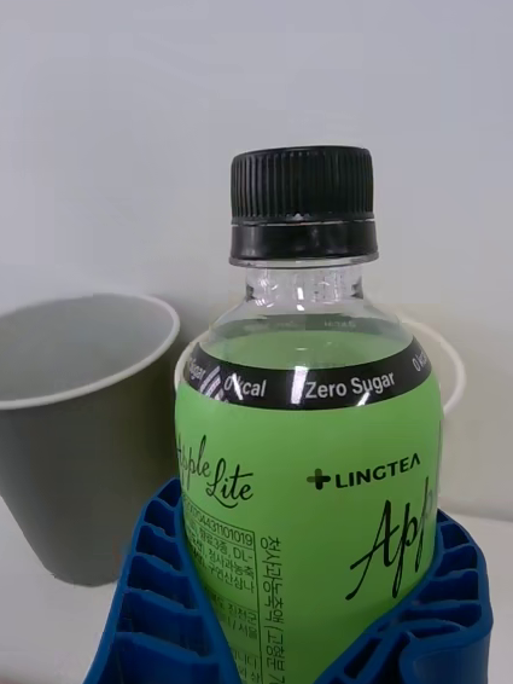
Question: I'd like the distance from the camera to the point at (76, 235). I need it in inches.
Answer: Approx. 19.3 in

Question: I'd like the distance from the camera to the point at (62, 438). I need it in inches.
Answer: Approx. 13.6 in

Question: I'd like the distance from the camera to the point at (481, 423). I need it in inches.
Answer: Approx. 17.6 in

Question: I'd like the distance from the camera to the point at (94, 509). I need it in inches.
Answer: Approx. 15.8 in

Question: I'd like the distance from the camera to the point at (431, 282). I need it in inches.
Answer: Approx. 15.8 in

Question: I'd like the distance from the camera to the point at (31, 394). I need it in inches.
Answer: Approx. 18.1 in

